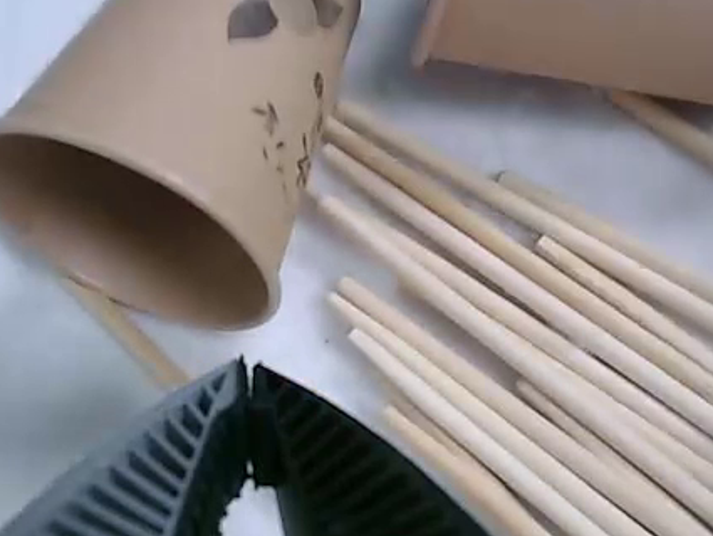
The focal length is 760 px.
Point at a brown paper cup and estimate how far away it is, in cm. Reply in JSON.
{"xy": [146, 165], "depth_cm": 12.4}
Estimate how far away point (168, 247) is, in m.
0.182
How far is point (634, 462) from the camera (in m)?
0.154
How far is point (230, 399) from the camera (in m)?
0.120
